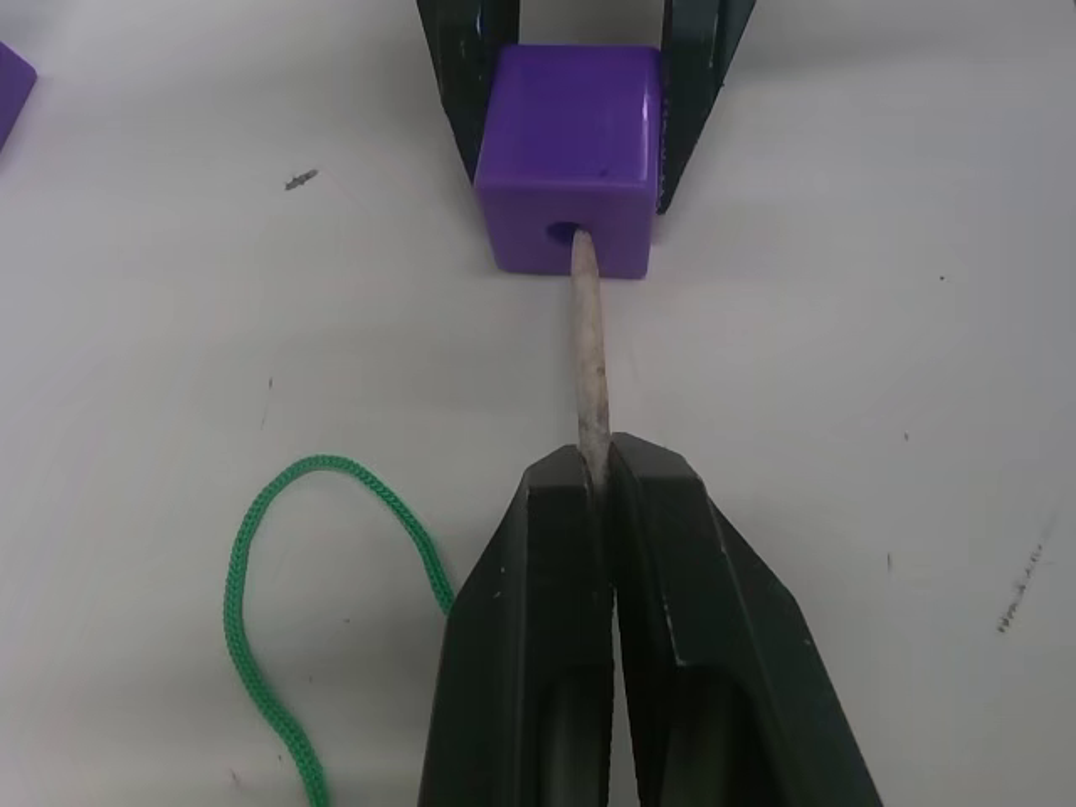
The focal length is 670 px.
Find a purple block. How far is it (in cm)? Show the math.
Position in the image: (569, 147)
Opposite edges: (564, 273), (569, 46)
Size in the image = √((569 − 564)² + (273 − 46)²) = 227 px
Actual size ≈ 4.0 cm
Distance = focal length × actual size / size in the image = 670 × 4.0 / 227 = 11.8 cm
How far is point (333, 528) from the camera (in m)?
0.117
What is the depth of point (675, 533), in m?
0.069
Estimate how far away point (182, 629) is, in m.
0.114
